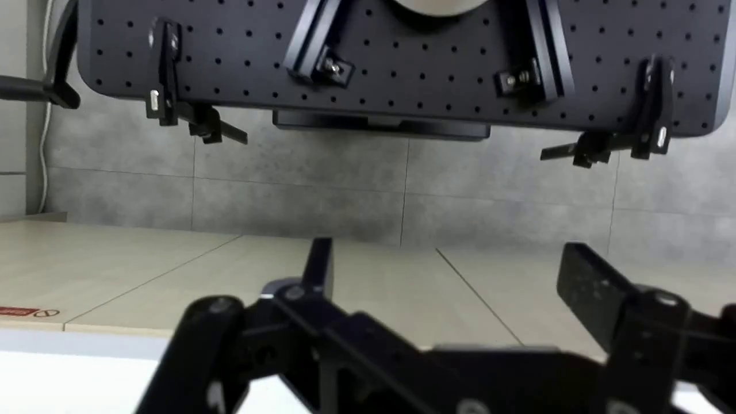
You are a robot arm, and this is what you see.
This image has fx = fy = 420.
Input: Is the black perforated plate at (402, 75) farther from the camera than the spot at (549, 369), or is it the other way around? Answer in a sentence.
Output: Between the spot at (549, 369) and the black perforated plate at (402, 75), the one that lies farther from the camera is the black perforated plate at (402, 75).
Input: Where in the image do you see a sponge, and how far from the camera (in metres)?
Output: I'd need a view that shows the sponge, and this one doesn't.
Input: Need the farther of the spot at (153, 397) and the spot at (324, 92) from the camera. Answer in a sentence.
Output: Looking at the spot at (153, 397) and the spot at (324, 92), the one further back is the spot at (324, 92).
